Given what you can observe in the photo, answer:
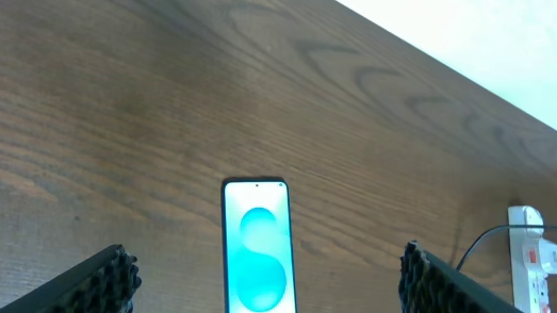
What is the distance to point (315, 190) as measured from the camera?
1.346 ft

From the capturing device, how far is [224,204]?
34.7cm

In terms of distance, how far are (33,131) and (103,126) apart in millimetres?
54

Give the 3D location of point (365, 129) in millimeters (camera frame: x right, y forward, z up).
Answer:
(118, 471, 37)

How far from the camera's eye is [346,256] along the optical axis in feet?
1.359

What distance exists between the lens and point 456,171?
0.550m

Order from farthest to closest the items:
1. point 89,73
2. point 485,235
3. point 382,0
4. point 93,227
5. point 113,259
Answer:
point 485,235
point 382,0
point 89,73
point 93,227
point 113,259

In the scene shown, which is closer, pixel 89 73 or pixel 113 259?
pixel 113 259

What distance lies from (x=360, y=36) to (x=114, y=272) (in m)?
0.490

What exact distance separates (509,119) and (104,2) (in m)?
0.704

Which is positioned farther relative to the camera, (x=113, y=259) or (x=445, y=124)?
(x=445, y=124)

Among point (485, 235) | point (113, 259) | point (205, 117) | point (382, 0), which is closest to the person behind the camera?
point (113, 259)

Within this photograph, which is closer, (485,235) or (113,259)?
(113,259)

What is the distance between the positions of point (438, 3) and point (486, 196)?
0.320 meters

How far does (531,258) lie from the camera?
53.7 centimetres

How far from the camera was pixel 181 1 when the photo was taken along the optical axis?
1.215ft

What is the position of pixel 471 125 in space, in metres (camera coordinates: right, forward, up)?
(0.331, 0.598, 0.054)

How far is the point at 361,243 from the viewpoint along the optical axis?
0.429m

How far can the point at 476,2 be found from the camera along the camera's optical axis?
1.518 ft

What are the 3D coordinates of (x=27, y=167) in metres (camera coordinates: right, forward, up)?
(-0.205, 0.275, -0.009)

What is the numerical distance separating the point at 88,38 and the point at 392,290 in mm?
441

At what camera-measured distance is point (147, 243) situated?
1.015 ft
